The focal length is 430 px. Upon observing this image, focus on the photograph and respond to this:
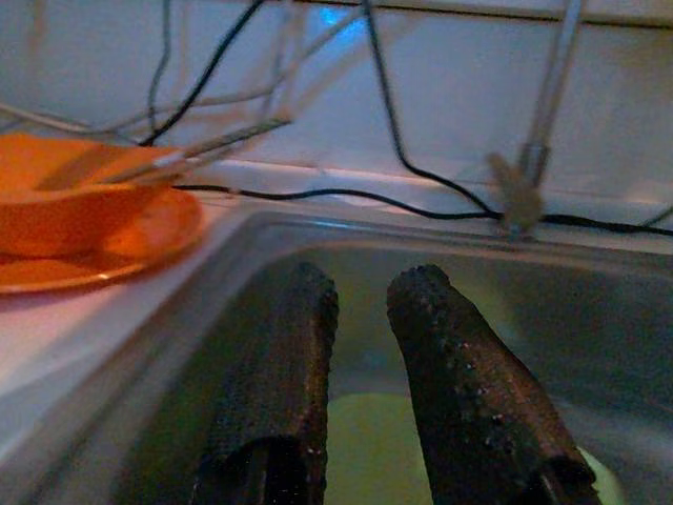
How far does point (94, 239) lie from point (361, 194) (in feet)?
0.827

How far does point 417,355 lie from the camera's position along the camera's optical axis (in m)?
0.081

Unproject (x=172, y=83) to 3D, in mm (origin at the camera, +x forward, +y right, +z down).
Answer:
(407, -158, -162)

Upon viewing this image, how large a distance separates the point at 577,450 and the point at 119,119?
480mm

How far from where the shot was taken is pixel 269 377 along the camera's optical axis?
0.213ft

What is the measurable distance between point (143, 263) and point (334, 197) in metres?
0.227

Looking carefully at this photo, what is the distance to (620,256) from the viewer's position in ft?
1.225

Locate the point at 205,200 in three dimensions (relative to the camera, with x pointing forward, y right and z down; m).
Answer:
(0.417, -0.129, -0.048)

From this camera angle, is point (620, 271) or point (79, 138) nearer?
point (620, 271)

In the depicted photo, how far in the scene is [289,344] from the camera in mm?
71

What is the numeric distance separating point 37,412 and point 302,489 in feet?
0.501

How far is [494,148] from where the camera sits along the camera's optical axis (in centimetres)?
40.7

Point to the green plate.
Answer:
(359,441)

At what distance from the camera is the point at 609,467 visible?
1.203 feet

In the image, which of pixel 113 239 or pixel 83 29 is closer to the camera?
pixel 113 239

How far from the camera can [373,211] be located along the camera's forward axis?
429mm

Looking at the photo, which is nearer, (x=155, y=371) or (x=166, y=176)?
(x=155, y=371)

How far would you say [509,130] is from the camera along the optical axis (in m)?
0.399
